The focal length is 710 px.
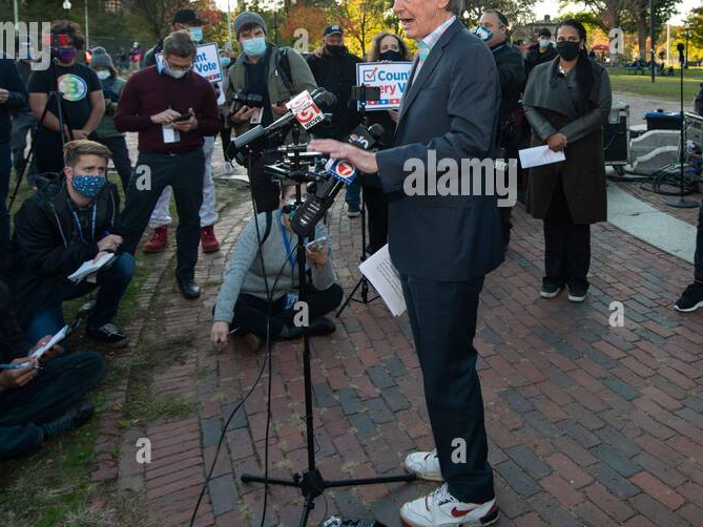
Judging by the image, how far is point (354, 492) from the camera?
3.51 metres

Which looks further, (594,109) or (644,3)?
(644,3)

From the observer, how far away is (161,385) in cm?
489

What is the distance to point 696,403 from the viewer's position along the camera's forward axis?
395 cm

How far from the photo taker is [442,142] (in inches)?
101

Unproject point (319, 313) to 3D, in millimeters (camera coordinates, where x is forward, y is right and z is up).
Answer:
(5431, -211, -365)

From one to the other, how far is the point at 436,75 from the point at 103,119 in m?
7.39

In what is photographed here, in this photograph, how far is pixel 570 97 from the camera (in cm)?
558

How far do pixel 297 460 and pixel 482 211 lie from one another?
5.86ft

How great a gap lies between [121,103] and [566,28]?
151 inches

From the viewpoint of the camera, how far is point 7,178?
22.3ft

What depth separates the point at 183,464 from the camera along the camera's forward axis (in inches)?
154

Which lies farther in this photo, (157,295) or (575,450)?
(157,295)

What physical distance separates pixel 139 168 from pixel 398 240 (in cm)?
384

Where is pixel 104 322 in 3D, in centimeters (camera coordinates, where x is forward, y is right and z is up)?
(572, -180, -43)

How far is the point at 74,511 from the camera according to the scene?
3584 millimetres

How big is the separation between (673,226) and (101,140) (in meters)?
6.87

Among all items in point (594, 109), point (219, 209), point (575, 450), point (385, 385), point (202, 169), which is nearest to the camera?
point (575, 450)

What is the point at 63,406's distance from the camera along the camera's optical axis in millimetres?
4373

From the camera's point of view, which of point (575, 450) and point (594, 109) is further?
point (594, 109)

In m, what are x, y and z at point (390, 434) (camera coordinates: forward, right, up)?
(3.99, 0.23, -0.93)

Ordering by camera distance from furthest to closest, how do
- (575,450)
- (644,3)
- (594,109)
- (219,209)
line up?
1. (644,3)
2. (219,209)
3. (594,109)
4. (575,450)

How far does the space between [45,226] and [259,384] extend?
175cm
